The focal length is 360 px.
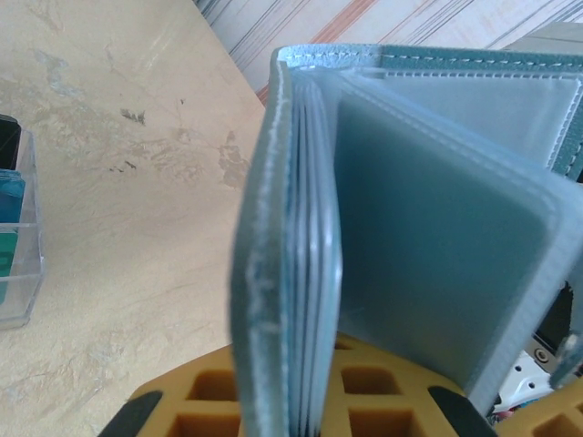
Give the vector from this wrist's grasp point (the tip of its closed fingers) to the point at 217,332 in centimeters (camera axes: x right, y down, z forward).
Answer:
(-7.1, 8.1, 25.8)

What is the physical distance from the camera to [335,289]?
4.8cm

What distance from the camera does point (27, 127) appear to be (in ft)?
1.016

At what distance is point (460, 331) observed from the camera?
0.064 metres

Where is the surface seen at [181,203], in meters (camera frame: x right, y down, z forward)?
(-0.120, -0.014, 0.402)

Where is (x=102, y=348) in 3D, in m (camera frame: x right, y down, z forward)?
(-0.141, 0.100, 0.267)

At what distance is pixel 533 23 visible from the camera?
21.03 inches

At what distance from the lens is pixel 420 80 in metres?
0.112

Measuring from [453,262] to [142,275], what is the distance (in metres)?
0.310

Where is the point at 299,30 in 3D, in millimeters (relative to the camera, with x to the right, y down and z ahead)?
(22, -360, 684)

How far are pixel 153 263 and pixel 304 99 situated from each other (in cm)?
30.4

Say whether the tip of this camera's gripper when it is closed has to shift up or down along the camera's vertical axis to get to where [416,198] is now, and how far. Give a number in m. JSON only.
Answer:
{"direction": "up", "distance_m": 0.037}

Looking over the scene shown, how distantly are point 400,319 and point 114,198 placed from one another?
33.1cm

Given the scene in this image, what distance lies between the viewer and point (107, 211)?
12.92 inches

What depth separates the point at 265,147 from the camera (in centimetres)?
5.7

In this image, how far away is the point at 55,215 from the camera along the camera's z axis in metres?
0.290

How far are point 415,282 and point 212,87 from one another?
57.6cm

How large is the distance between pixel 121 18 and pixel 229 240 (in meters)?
0.350

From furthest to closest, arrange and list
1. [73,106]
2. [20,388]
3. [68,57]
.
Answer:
[68,57], [73,106], [20,388]

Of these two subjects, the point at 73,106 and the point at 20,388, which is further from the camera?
the point at 73,106

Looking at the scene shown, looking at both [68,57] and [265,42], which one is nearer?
[68,57]

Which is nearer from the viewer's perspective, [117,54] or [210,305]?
[210,305]

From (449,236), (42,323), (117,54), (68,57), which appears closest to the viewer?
(449,236)

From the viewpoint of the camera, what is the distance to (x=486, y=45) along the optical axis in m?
0.566

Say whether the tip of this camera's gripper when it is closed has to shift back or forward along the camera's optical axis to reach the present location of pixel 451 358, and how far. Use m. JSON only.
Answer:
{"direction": "back", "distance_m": 0.028}

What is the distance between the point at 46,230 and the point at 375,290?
29.3 centimetres

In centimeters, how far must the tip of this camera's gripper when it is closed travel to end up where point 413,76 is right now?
8.8
